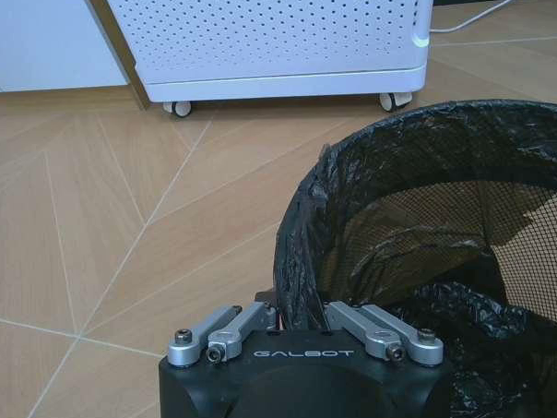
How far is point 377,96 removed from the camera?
0.720 meters

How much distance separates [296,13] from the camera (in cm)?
58.0

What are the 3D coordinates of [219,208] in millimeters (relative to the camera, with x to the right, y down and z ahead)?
(-94, -1, 579)

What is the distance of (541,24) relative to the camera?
31.11 inches

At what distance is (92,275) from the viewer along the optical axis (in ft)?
1.721

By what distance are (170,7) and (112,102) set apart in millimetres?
347

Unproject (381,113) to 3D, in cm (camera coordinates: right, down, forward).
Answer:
(19.1, -17.8, 68.2)

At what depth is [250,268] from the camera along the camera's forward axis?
0.490 metres

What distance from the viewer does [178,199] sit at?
0.611 meters

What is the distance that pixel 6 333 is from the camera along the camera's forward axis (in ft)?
1.567

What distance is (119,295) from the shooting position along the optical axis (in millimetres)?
490

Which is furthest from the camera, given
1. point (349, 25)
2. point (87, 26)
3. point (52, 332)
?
point (87, 26)

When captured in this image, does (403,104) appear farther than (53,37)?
No

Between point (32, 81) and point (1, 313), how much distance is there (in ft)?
2.073

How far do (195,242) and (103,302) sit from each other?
5.79 inches

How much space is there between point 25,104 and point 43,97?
0.050 m

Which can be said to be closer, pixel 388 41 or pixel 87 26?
pixel 388 41
